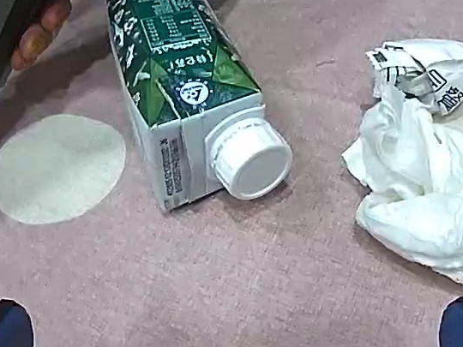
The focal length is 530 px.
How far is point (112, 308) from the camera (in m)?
0.184
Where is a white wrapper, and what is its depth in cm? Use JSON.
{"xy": [433, 164], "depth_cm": 18.8}
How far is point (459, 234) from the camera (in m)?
0.170
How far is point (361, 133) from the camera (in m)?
0.211
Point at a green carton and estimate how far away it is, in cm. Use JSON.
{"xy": [182, 79], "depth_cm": 18.7}
